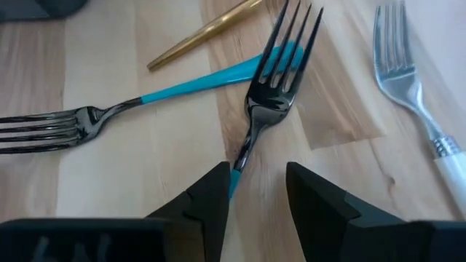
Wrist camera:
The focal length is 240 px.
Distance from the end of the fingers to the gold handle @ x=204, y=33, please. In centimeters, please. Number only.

9.4

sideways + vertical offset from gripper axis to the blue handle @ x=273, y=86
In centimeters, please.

right: 1.0, up: 3.3

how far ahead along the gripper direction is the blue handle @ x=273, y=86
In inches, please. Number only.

1.4

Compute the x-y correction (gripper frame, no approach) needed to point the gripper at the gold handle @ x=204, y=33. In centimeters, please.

left: 3.1, up: 6.2

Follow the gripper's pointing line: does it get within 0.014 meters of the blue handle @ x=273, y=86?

nope

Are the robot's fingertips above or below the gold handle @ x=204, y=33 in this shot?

below

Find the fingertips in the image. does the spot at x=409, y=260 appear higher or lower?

lower

